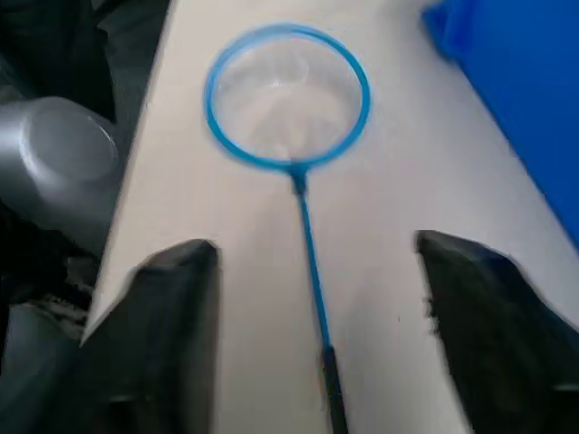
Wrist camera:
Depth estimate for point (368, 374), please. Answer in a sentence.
It's 14.0 centimetres away.
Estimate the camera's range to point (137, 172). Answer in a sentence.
The depth is 20.4 centimetres.
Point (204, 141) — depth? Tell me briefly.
Maybe 21.1 centimetres.
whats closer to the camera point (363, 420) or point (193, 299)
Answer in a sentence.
That's point (193, 299).
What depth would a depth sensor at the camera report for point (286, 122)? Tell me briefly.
21.2 centimetres from the camera.
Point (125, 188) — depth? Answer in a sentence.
I'd say 20.0 centimetres.
